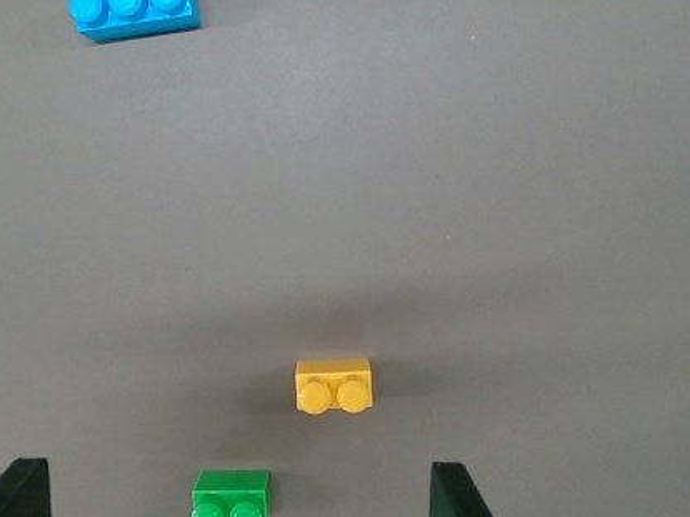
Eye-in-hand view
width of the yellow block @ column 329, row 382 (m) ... 0.039
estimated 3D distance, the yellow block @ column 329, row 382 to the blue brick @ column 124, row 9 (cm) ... 33.9
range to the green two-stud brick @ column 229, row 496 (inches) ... 21.3
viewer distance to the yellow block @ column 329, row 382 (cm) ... 53.8
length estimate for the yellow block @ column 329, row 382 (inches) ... 2.4
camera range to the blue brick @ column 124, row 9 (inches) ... 19.4
